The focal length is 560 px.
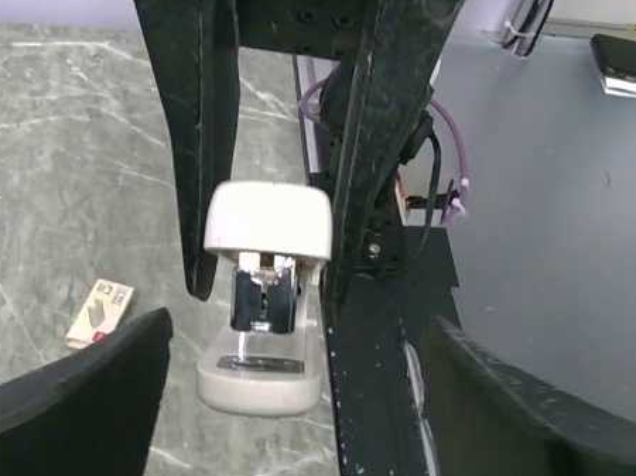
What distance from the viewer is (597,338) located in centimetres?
48.2

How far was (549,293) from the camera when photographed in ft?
1.65

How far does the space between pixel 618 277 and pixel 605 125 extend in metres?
0.23

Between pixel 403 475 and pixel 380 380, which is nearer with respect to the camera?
pixel 403 475

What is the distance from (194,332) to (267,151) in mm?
214

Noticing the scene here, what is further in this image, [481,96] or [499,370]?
[481,96]

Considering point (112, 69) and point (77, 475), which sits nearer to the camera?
point (77, 475)

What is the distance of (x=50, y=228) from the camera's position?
1.552 ft

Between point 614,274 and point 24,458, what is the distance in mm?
559

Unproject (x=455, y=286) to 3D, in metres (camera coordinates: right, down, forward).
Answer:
(0.122, 0.043, 0.491)

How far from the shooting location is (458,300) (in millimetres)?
483

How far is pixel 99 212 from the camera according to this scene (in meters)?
0.49

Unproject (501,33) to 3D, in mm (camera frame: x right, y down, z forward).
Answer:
(241, -270, 739)

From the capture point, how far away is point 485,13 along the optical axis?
0.73 meters

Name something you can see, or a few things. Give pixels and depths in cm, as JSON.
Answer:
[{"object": "white plastic stapler", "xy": [265, 302], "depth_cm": 12.4}, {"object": "tiny pale staple box", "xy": [99, 314], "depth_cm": 41.5}]

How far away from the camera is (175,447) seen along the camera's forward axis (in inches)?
14.93

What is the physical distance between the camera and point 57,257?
457 mm

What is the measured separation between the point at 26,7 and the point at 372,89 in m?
0.70
